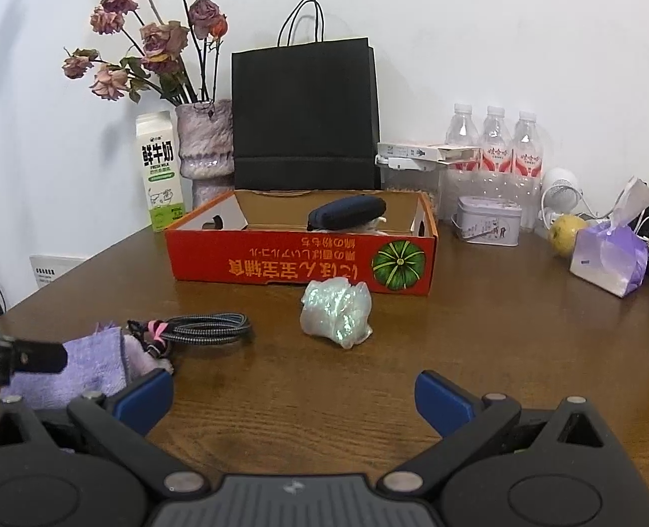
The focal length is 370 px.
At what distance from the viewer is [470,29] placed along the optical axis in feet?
1.798

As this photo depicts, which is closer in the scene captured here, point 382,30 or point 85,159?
point 382,30

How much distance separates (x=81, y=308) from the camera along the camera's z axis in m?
0.398

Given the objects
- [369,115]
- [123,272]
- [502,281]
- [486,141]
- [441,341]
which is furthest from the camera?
[486,141]

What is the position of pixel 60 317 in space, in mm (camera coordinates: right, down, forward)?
(-329, 64, 377)

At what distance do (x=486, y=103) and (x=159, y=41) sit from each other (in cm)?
57.6

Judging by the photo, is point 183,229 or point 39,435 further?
point 183,229

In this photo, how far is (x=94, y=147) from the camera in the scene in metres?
0.832

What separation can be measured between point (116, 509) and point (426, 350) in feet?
0.999

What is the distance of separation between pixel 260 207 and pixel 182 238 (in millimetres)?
227

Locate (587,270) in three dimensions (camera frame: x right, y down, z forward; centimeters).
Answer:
(37.1, 0.4, 42.9)

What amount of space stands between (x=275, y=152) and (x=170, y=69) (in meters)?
0.242

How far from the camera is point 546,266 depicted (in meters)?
0.483

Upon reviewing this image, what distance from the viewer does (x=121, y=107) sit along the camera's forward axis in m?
0.771

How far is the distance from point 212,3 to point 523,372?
65.2 cm

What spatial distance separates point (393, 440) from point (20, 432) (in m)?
0.219

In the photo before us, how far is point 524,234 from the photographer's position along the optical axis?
2.012 feet

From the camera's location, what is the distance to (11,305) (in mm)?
1255

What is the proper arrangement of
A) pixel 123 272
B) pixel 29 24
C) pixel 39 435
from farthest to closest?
1. pixel 29 24
2. pixel 123 272
3. pixel 39 435

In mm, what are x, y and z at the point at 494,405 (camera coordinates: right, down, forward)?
(44, 35, 82)

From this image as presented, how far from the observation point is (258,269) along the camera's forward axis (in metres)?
0.433

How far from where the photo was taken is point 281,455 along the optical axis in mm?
215

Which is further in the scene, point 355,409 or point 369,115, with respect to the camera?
point 369,115
